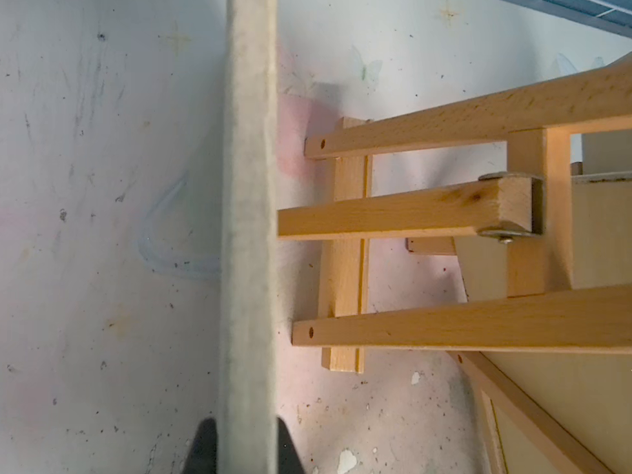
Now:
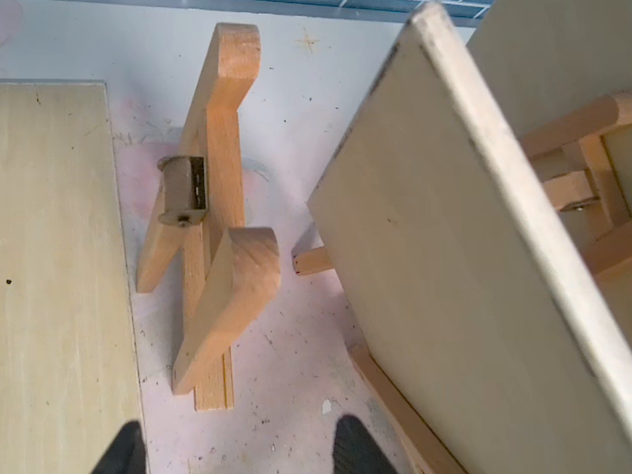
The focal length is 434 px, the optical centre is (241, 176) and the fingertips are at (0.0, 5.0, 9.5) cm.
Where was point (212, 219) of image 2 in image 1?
[548, 247]
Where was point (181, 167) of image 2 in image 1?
[509, 185]
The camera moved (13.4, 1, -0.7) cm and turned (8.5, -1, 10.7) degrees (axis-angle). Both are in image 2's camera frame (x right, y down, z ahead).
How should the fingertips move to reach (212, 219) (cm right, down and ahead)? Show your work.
In image 1: (548, 247)
Lens distortion: small
Without the rotation = (548, 247) rotated by (-8.5, 1, -10.7) degrees = (582, 254)
Parallax in x = 582 - 212 = 370 px
Pixels from centre = 582 - 241 = 341 px
Depth = (focal length * move right - pixels from centre * move ahead) / parallax = (434 * 13.4 - 341 * (-0.7)) / 370 = (5815.6 - (-238.7)) / 370 = 6054.3 / 370 = 16.4 cm
Right of the camera = (x - centre x) * depth / focal length = (212 - 241) * 16.4 / 434 = -1.1 cm
Down from the camera = (y - centre y) * depth / focal length = (219 - 176) * 16.4 / 434 = 1.6 cm
Offset = (right, down, depth) - fingertips = (-1.1, 1.6, 16.4) - (0.0, 5.0, 9.5) = (-1.1, -3.4, 6.9) cm
Between the fingers? no
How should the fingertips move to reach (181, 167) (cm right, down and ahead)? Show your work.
In image 1: (509, 185)
Lens distortion: small
Without the rotation = (509, 185) rotated by (-8.5, 1, -10.7) degrees = (524, 198)
Parallax in x = 524 - 181 = 343 px
Pixels from centre = 524 - 241 = 283 px
Depth = (focal length * move right - pixels from centre * move ahead) / parallax = (434 * 13.4 - 283 * (-0.7)) / 343 = (5815.6 - (-198.1)) / 343 = 6013.7 / 343 = 17.5 cm
Right of the camera = (x - centre x) * depth / focal length = (181 - 241) * 17.5 / 434 = -2.4 cm
Down from the camera = (y - centre y) * depth / focal length = (167 - 176) * 17.5 / 434 = -0.4 cm
Offset = (right, down, depth) - fingertips = (-2.4, -0.4, 17.5) - (0.0, 5.0, 9.5) = (-2.4, -5.4, 8.0) cm
Between the fingers? no
